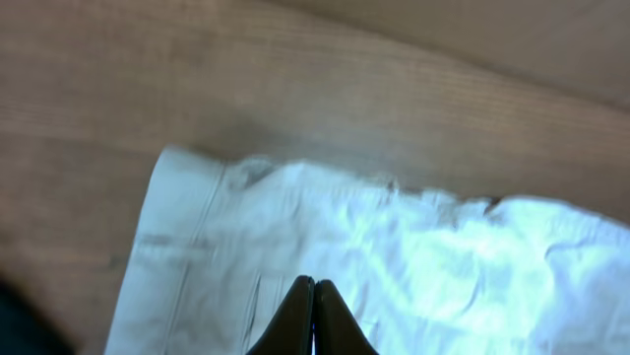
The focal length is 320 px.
Query: How far is it, along the gripper's heading, from the fingertips to the white garment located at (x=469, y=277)?
1) 5.1 centimetres 2) 14.6 centimetres 3) 3.0 centimetres 4) 8.6 centimetres
Result: 2)
Query: how far is the white garment off the gripper centerline, left or right?
1) right 13.7 centimetres 2) left 13.7 centimetres
Result: 1)
